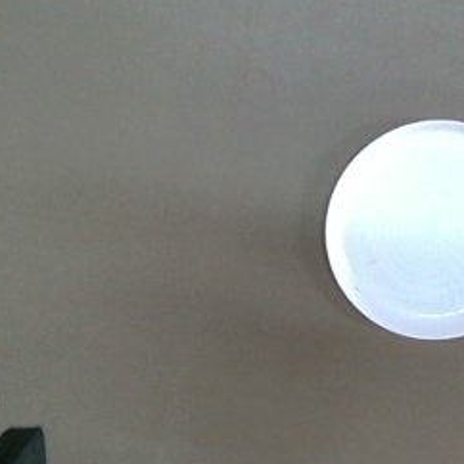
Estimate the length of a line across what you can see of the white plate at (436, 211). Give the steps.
Real span ~ 18.4 cm
Opposite edges: (437, 121), (437, 338)
Span in pixels = 338 - 121 = 217 px
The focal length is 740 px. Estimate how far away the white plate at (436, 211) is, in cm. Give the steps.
Distance = focal length * real span / span in pixels = 740 * 18.4 / 217 = 62.7 cm
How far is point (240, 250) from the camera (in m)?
0.63
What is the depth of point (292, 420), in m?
0.65
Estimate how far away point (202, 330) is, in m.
0.64
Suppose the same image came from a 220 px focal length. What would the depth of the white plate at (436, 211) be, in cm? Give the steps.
Distance = focal length * real span / span in pixels = 220 * 18.4 / 217 = 18.7 cm
